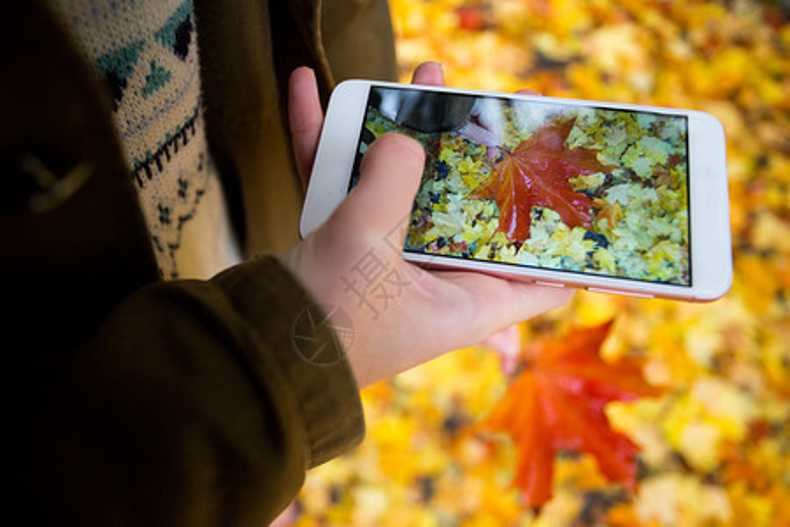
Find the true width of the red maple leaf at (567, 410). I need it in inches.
about 3.9in
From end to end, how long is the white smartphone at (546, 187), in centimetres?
about 15.7cm
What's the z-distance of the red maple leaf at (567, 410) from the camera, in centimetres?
about 36.4cm
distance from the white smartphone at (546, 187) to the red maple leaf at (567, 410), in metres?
about 0.140m
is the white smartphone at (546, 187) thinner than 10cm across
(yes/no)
yes
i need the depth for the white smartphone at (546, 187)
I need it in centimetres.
about 27.3cm
